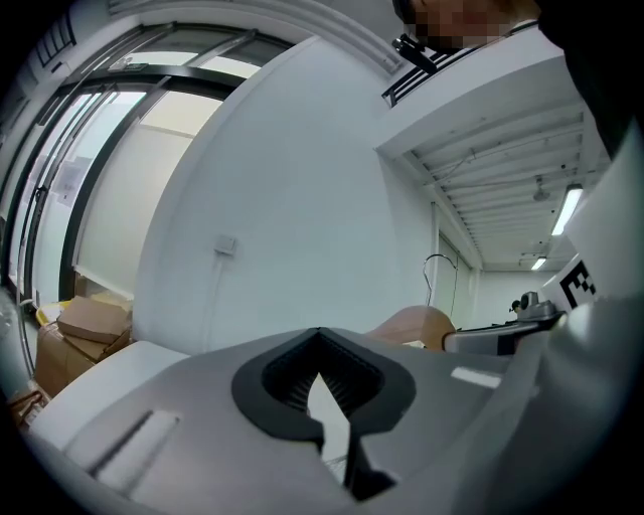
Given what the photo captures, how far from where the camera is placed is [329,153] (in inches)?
36.82

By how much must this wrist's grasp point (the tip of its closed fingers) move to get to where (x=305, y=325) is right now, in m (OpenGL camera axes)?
(-0.088, -0.328, -0.685)

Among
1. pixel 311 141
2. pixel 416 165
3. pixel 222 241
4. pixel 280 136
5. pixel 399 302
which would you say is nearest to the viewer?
pixel 222 241

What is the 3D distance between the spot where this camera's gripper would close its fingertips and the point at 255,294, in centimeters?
67.2

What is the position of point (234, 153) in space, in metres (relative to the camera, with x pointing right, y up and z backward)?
(-0.451, 0.549, -0.655)

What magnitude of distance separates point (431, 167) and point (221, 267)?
234.5 cm

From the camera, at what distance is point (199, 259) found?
1.899 ft

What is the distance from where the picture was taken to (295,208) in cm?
80.4

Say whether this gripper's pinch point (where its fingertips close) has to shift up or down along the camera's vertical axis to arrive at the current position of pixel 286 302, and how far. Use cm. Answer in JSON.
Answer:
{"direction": "down", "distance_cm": 18.3}

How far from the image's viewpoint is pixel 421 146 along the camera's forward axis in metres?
1.29

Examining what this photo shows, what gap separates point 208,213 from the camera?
60.2cm

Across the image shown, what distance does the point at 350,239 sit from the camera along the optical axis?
97.1 cm

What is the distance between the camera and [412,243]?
4.459ft

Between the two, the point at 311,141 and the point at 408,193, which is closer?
the point at 311,141

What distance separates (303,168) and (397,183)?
3.306 ft

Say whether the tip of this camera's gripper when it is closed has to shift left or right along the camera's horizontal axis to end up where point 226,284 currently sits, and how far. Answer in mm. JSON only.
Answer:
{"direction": "left", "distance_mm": 435}

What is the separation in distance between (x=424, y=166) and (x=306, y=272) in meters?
1.91

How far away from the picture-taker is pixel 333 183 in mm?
934

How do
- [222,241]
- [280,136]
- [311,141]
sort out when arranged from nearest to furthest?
[222,241], [280,136], [311,141]

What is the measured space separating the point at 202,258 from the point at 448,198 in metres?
2.95

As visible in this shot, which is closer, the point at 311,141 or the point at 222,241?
the point at 222,241

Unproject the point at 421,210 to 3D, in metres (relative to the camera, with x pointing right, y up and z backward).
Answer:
(1.172, 0.531, -1.532)

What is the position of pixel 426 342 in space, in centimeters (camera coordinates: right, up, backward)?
(12.7, -10.3, -14.6)

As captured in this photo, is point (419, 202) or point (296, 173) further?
point (419, 202)

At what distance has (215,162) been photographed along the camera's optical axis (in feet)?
2.00

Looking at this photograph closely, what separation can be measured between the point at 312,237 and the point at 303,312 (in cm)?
41.4

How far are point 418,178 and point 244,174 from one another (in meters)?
1.79
